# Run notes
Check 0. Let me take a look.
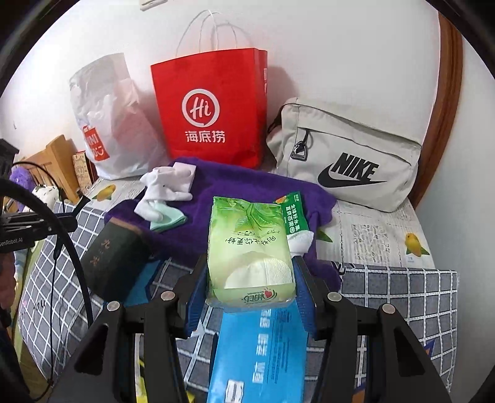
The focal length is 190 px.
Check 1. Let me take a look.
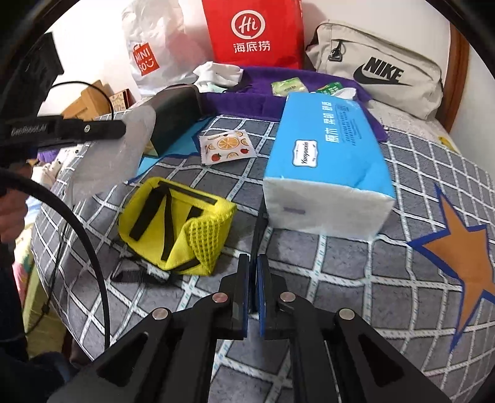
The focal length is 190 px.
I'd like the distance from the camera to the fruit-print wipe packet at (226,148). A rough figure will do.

218 millimetres

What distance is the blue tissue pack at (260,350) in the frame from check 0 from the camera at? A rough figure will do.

141 millimetres

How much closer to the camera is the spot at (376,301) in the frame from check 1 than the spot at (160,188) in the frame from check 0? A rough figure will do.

221 millimetres

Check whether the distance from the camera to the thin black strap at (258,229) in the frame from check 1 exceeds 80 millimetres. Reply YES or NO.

YES

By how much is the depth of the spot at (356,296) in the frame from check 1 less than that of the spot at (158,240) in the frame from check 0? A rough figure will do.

152 millimetres

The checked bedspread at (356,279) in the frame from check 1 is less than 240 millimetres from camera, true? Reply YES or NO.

YES

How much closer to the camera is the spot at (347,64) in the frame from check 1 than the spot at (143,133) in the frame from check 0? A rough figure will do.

104 millimetres

